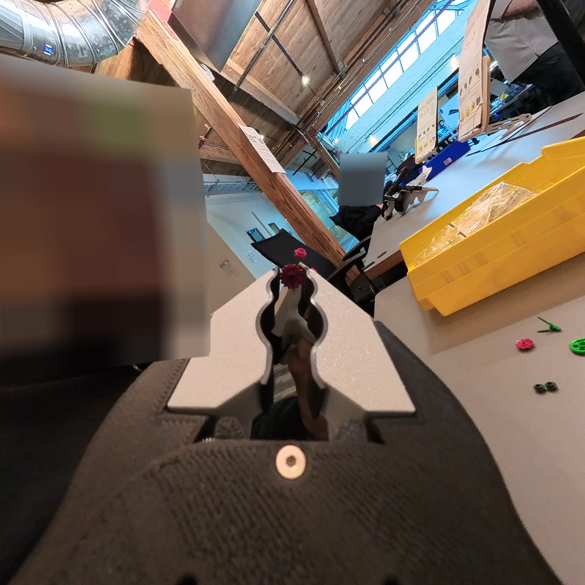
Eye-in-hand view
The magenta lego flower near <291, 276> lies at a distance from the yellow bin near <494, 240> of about 34 cm.
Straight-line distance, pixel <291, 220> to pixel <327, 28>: 344 cm.
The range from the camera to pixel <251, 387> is 7 cm.
